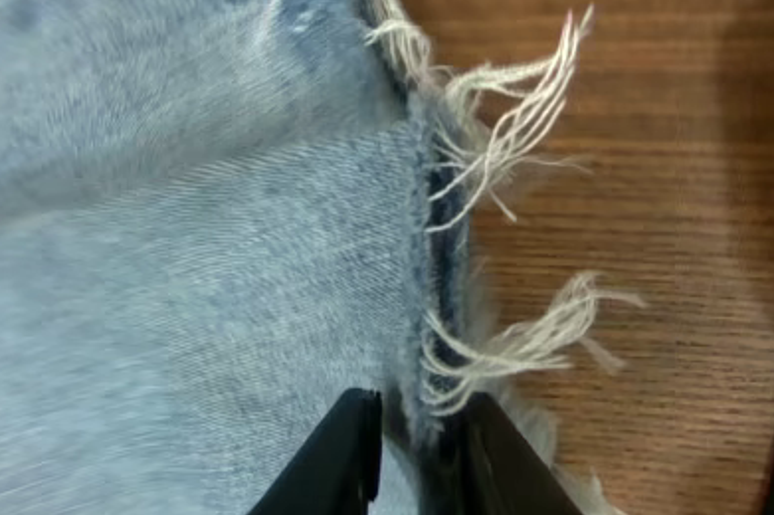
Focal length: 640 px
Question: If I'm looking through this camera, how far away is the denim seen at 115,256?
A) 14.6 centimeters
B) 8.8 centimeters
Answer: A

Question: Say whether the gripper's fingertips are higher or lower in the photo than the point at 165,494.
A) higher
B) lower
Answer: A

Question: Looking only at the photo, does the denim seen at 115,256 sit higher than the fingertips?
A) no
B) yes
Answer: B

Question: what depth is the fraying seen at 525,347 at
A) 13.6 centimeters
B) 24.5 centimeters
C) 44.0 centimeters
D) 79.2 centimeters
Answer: A

